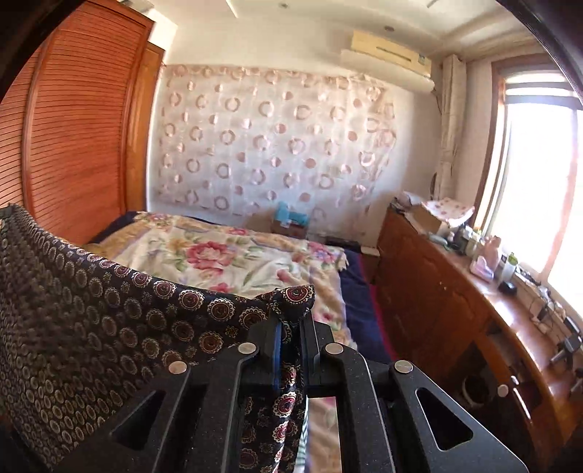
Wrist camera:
How far is the floral blanket located at (219, 255) from where the picture was taken in meters? Answer in a sentence.
Answer:
The camera is 1.13 m from the floral blanket located at (219, 255).
Where along the depth axis is the long wooden cabinet located at (438, 291), counting from the camera in meters? Tell me briefly.
Answer:
Depth: 1.11 m.
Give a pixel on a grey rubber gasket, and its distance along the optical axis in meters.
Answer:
There isn't a grey rubber gasket in this view.
distance from point (319, 167) to point (423, 136) in meters? Tell me briefly.
Answer:
approx 1.05 m
